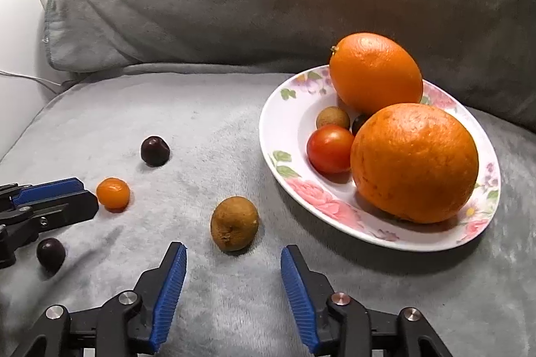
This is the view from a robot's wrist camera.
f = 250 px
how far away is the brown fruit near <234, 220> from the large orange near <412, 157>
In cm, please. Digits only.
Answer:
9.0
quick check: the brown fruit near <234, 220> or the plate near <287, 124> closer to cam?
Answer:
brown fruit
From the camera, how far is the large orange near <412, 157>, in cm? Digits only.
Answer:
8.2
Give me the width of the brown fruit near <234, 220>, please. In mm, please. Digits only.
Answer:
25
